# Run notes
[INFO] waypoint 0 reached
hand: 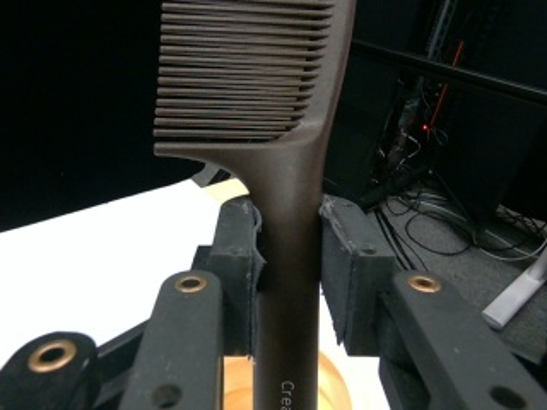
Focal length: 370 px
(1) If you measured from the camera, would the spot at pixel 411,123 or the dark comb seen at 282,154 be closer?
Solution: The dark comb seen at 282,154.
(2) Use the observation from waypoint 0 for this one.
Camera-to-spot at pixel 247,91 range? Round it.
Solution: ~8 cm.
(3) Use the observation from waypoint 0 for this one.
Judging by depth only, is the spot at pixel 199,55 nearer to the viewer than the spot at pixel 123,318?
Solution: Yes.
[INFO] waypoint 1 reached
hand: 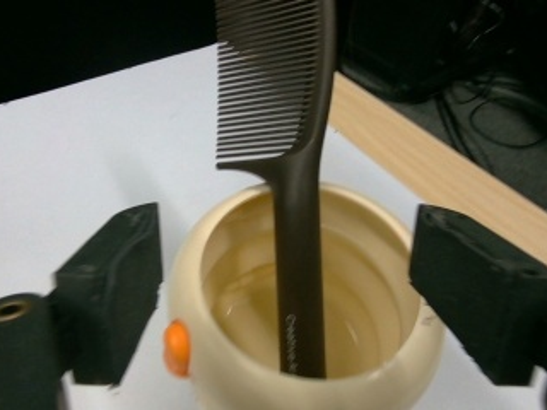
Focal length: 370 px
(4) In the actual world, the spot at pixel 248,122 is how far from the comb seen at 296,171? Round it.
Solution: ~3 cm.
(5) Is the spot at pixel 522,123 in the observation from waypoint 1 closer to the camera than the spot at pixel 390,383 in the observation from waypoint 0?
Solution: No.
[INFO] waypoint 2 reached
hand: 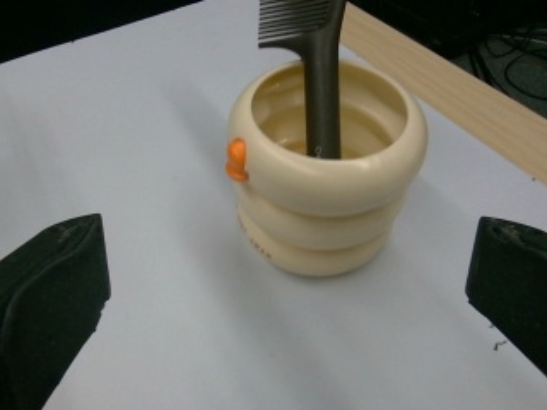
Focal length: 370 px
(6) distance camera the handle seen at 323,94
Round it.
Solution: ~19 cm.
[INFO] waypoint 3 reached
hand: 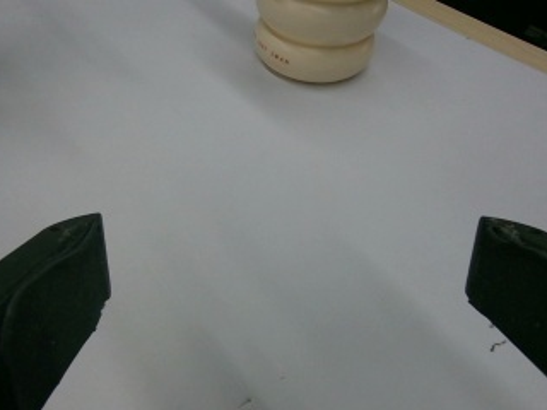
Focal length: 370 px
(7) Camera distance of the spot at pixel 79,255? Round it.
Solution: ~7 cm.
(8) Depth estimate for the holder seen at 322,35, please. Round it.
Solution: ~27 cm.
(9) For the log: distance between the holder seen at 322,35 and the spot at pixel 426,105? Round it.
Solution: ~10 cm.
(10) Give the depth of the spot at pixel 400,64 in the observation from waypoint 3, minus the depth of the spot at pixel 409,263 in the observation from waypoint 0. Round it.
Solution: -110 cm.
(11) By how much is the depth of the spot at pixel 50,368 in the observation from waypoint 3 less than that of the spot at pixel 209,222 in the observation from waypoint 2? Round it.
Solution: 20 cm.
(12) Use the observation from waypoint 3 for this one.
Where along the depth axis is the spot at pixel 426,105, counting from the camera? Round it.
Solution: ~30 cm.
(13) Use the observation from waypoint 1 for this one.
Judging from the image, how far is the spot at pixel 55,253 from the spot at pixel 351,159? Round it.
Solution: ~24 cm.
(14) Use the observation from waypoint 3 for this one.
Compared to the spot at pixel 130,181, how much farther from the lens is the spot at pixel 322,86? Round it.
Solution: ~8 cm.
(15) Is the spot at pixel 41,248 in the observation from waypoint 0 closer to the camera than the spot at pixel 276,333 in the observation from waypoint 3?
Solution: No.
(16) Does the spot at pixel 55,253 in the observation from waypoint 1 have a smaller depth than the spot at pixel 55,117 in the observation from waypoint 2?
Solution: Yes.
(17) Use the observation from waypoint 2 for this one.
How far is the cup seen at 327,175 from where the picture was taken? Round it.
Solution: ~16 cm.
